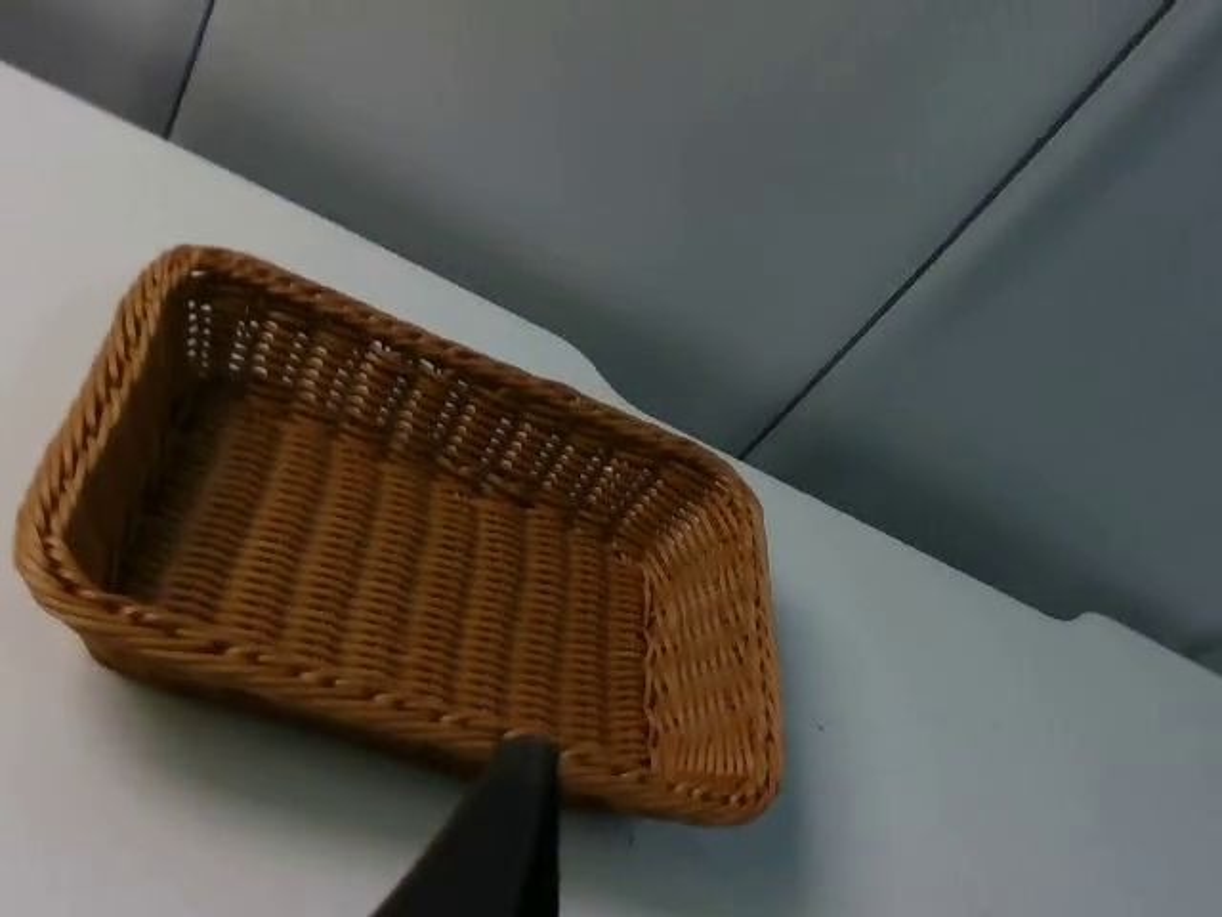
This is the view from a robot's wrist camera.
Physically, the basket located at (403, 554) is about 298 mm in length.
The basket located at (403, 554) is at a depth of 522 mm.
